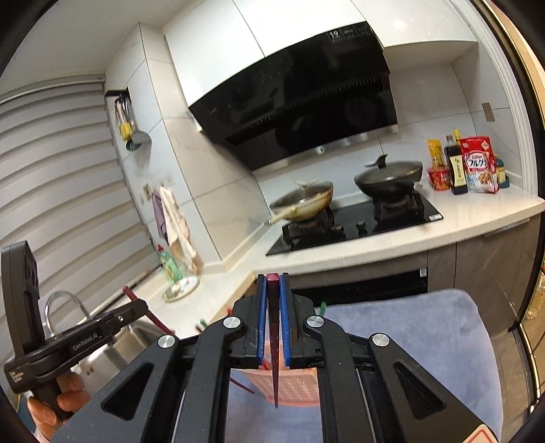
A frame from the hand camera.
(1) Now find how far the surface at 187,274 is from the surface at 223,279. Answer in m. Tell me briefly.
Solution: Taking depth into account, the surface at 223,279 and the surface at 187,274 are 0.300 m apart.
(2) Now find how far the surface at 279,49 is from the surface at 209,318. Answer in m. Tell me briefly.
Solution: Taking depth into account, the surface at 209,318 and the surface at 279,49 are 1.021 m apart.
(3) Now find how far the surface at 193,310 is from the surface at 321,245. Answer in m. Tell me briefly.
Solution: Taking depth into account, the surface at 321,245 and the surface at 193,310 are 0.551 m apart.
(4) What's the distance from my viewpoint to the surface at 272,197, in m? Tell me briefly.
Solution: From the lens, the surface at 272,197 is about 1.361 m away.
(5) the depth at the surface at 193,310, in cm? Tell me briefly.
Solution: The camera sees the surface at 193,310 at a depth of 69.6 cm.
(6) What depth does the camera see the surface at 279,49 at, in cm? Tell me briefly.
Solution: In this image, the depth of the surface at 279,49 is roughly 60.6 cm.
